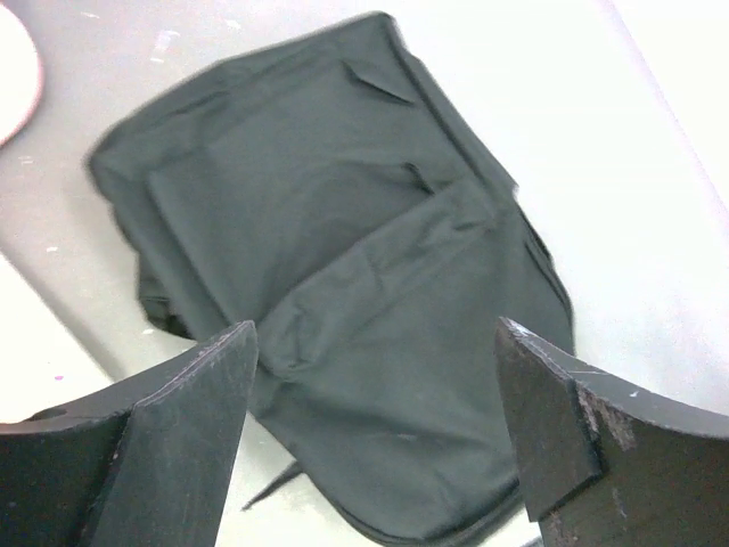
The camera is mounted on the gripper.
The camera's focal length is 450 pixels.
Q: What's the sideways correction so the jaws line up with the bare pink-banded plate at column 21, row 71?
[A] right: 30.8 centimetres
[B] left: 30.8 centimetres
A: B
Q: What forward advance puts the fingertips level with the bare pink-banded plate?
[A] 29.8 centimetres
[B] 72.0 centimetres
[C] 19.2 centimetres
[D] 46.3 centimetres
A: A
